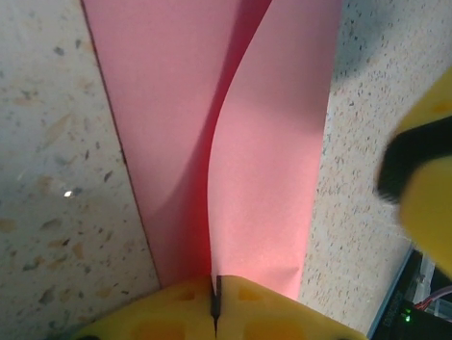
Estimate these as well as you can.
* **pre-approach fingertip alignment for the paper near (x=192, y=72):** 0.5 cm to the left, then 5.4 cm up
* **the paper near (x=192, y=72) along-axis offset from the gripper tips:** 0.8 cm
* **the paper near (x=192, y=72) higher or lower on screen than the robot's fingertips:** higher
